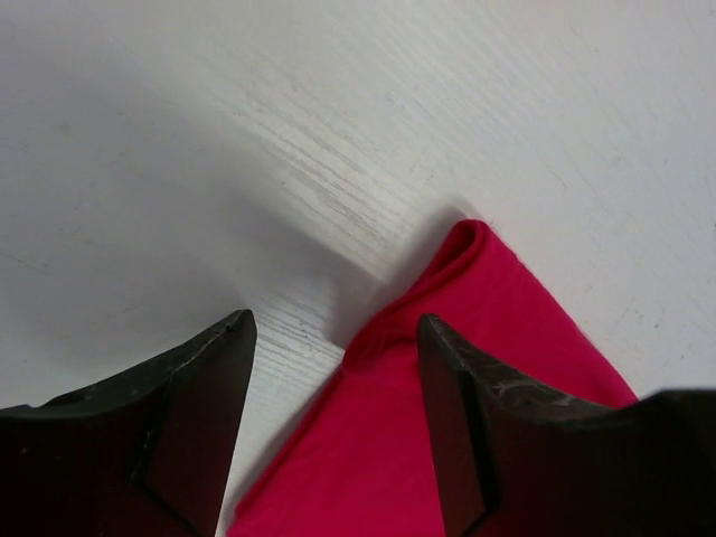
The surface at (145,264) — depth (centimeters)? Digits only. 13.5
Which sits closer to the camera, the surface at (250,235) or the surface at (515,144), in this frame? surface at (250,235)
How far away does the surface at (473,399) sit from the point where this was shot (centimeters)? Digits only. 8.2
